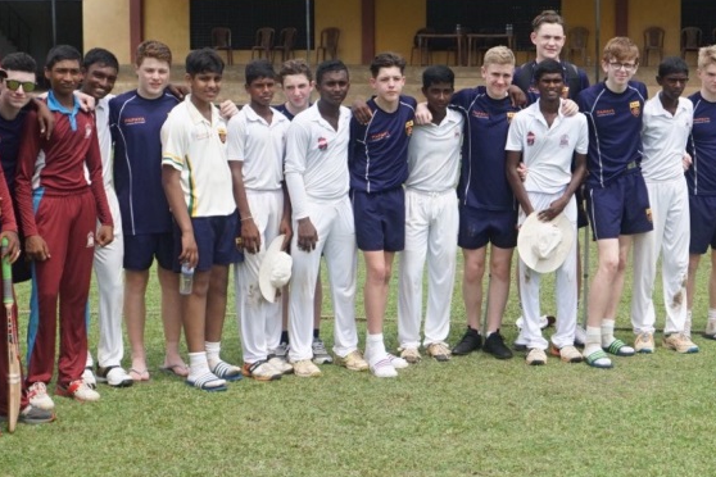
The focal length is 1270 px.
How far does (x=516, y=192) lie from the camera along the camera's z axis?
25.7 ft

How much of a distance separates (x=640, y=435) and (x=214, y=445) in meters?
2.07

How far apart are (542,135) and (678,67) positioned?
0.95 meters

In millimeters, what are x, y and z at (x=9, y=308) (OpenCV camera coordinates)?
(-1736, 344, 6635)

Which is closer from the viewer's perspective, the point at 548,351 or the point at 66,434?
the point at 66,434

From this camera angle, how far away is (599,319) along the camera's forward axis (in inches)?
311

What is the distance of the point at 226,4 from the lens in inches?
1022

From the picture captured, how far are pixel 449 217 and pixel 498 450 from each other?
7.02 feet

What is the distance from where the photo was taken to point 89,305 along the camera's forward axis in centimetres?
855

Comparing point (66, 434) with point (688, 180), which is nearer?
point (66, 434)

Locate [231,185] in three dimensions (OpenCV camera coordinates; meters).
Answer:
(-0.73, -0.31, 7.51)

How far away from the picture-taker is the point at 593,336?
7.88 meters

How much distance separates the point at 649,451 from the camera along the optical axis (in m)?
5.92

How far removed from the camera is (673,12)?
923 inches

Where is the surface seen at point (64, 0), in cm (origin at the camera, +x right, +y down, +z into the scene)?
(-612, -503, 2729)

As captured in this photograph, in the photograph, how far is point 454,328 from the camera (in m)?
8.97

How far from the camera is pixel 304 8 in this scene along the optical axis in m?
25.7

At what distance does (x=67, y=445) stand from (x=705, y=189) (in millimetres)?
4325

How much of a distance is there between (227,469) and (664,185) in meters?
3.56

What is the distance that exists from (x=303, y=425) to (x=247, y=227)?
4.52 ft

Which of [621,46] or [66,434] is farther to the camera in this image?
[621,46]
